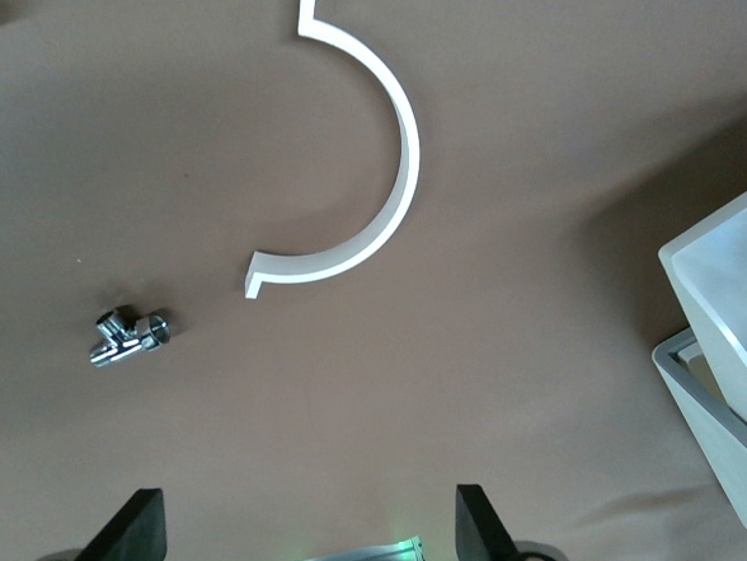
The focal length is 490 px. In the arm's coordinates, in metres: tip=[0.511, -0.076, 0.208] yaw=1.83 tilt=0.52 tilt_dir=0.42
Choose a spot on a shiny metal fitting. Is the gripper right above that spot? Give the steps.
Shiny metal fitting: at (127, 336)
Spot straight below the gripper: (298, 227)
Offset right in the picture ≈ -0.129 m
Offset up in the picture ≈ -0.070 m
Picture right, in the arm's axes = (cos(yaw), sin(yaw)) = (cos(1.83), sin(1.83)) = (-0.256, 0.967)
Picture up, in the arm's axes = (-sin(yaw), cos(yaw)) = (-0.967, -0.256)
Move = offset right * picture right + offset up * picture up = -0.129 * (-0.256, 0.967) + (-0.070) * (-0.967, -0.256) = (0.101, -0.107) m
New position = tip + move = (0.511, -0.076) + (0.101, -0.107) = (0.612, -0.183) m
Length of the move = sqrt(0.101^2 + (-0.107)^2) = 0.147 m
Lined up (within 0.02 m)? 0.147 >= 0.02, so no
